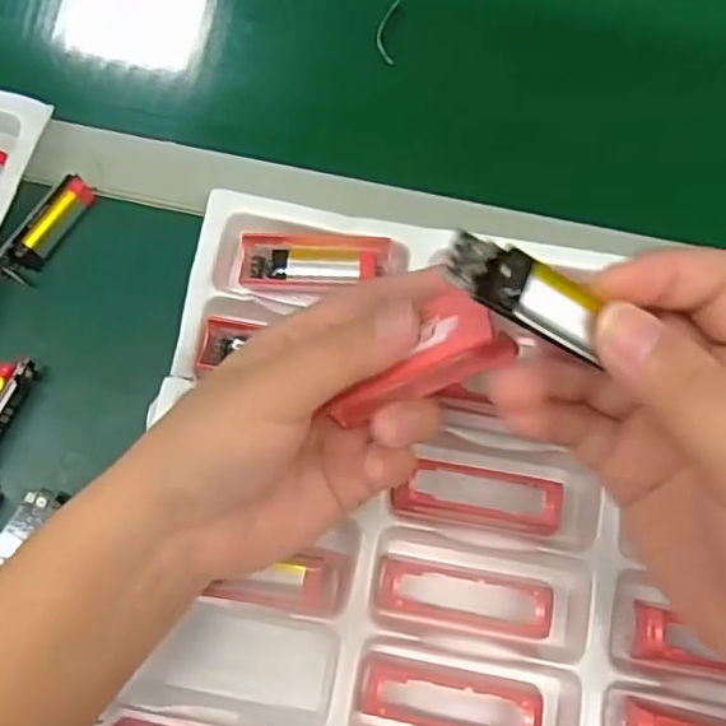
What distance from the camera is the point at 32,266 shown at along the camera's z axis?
1.356 ft

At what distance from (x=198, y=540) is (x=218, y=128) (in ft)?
4.83

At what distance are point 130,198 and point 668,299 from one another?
1.051 ft

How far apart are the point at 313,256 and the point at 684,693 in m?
0.27

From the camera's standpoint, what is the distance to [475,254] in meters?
0.21

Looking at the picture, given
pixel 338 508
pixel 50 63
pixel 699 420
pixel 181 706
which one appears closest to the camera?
pixel 699 420

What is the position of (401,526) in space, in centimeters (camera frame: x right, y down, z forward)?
(1.9, 7.9, 36.1)

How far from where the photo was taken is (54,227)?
0.41 m

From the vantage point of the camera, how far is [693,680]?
33.6cm

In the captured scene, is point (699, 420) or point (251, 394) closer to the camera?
point (699, 420)

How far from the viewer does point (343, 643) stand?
1.119 feet

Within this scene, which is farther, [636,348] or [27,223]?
[27,223]

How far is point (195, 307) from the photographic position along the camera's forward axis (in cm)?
38.7

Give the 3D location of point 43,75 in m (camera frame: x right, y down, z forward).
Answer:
(-0.689, -0.620, 1.615)

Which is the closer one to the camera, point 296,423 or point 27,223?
point 296,423

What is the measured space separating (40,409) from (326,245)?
17.9 cm

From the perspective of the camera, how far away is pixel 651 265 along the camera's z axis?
21.9cm

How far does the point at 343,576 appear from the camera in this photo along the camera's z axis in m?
0.35

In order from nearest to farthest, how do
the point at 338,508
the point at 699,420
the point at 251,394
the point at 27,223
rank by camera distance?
the point at 699,420 → the point at 251,394 → the point at 338,508 → the point at 27,223

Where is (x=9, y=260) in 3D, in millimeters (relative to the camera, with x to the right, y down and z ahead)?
(-192, -56, 406)

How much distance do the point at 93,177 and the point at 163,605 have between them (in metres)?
0.25

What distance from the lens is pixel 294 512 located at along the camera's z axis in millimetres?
293

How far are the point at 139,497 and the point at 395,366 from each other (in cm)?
10.2
